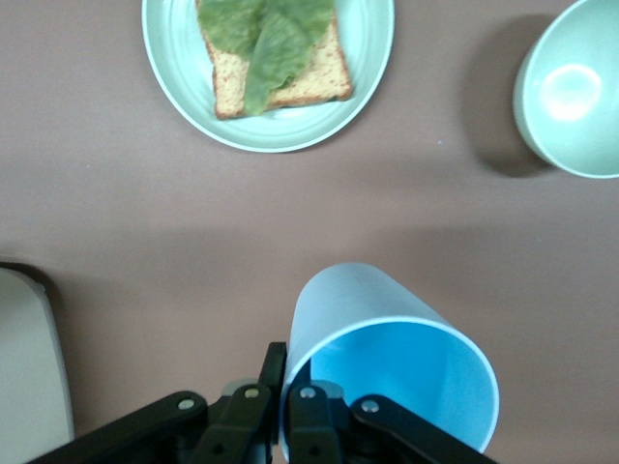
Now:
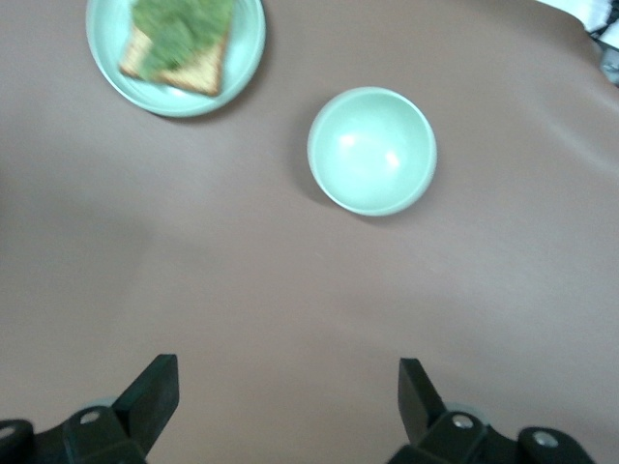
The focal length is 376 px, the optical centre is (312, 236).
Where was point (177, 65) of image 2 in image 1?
[293, 77]
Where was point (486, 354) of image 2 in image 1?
out of view
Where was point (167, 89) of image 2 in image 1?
[278, 113]
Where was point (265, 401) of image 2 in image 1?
[522, 420]
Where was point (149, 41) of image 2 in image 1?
[242, 61]
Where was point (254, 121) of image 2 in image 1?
[405, 107]
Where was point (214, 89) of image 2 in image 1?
[347, 87]
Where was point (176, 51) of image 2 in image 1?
[290, 61]
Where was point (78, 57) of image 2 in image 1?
[154, 120]
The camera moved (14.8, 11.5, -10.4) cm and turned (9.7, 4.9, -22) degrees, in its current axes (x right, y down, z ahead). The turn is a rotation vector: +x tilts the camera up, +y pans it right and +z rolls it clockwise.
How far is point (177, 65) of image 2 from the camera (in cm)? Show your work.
In image 1: (293, 77)
Lens distortion: small
Without the rotation = (293, 77) rotated by (-9.7, -4.9, 22) degrees = (309, 144)
Disparity in x = 309 - 177 = 132 px
Pixels from centre = 309 - 312 = -3 px
Depth = (focal length * move right - pixels from centre * move ahead) / disparity = (376 * 14.8 - (-3) * (-10.4)) / 132 = (5564.8 - 31.2) / 132 = 5533.6 / 132 = 41.9 cm
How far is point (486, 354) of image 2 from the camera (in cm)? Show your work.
In image 1: out of view, so can't triangulate
Depth ≈ 46.9 cm
